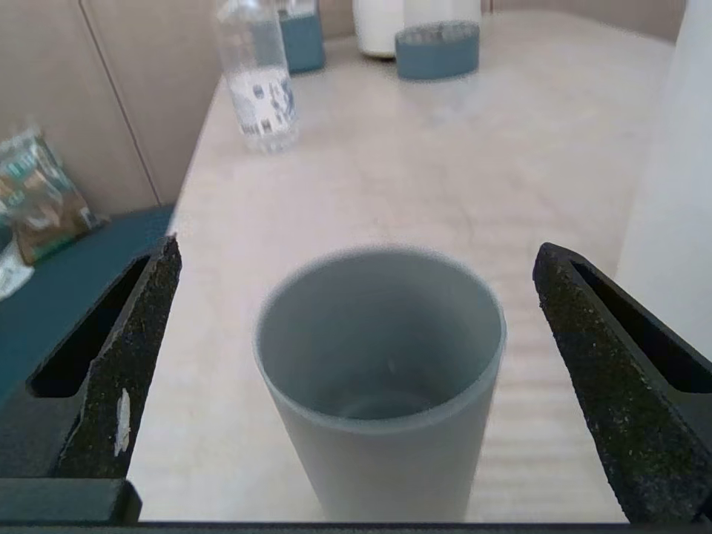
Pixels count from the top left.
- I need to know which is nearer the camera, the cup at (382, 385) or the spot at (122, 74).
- Of the spot at (122, 74) and the cup at (382, 385), the one nearer the lens is the cup at (382, 385).
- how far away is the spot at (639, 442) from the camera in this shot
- Relative to the camera, the spot at (639, 442) sits at a depth of 8.5 cm.
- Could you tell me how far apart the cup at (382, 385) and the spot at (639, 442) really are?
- The estimated distance from the spot at (639, 442) to the cup at (382, 385) is 11.9 cm.
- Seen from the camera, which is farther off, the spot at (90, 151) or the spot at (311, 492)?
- Of the two, the spot at (90, 151) and the spot at (311, 492), the farther is the spot at (90, 151).
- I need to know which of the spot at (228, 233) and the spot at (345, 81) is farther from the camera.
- Looking at the spot at (228, 233) and the spot at (345, 81), the one further back is the spot at (345, 81).
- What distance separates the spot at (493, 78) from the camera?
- The spot at (493, 78) lies at roughly 67.2 cm from the camera.
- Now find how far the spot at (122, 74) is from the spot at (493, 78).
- As the crow flies, the spot at (493, 78) to the spot at (122, 74) is 77.5 cm.
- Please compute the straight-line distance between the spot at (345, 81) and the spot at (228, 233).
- The actual distance between the spot at (345, 81) and the spot at (228, 233) is close to 43.2 cm.
